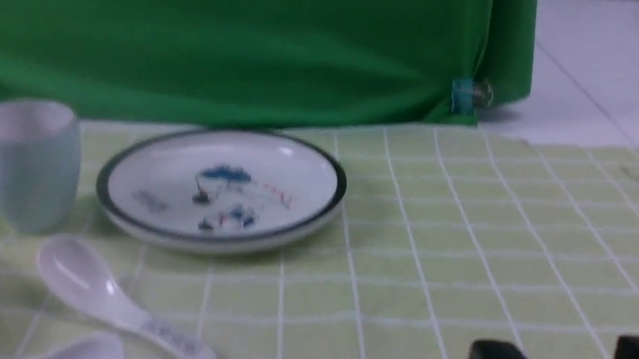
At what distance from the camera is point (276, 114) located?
67.1 centimetres

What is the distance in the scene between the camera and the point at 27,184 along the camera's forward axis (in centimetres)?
46.2

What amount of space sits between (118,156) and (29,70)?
0.18 meters

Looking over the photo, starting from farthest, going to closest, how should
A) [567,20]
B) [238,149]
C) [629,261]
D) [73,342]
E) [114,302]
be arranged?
[567,20]
[238,149]
[629,261]
[114,302]
[73,342]

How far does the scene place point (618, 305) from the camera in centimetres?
43.4

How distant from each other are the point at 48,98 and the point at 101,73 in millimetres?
59

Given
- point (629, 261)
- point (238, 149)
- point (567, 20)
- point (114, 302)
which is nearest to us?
point (114, 302)

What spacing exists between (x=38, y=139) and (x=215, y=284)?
0.15m

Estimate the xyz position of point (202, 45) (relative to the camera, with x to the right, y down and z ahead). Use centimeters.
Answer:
(-11.1, -12.6, 64.0)

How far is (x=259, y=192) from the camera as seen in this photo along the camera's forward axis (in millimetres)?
545

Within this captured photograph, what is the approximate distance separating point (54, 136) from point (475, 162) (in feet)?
1.20

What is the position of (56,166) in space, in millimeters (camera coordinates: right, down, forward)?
(-184, -9, 469)

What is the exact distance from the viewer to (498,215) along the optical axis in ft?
1.76

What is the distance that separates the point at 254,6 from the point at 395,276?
0.995ft

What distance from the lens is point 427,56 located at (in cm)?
64.8

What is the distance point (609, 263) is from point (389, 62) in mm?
283

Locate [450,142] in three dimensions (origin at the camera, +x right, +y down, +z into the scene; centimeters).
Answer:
(13.0, -3.6, 66.4)

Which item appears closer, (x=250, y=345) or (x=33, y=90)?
(x=250, y=345)

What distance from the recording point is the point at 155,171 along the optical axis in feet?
1.84

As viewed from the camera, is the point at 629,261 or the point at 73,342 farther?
the point at 629,261

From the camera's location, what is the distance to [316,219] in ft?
1.58

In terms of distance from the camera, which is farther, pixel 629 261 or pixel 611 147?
pixel 611 147

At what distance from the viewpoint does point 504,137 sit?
0.68 m
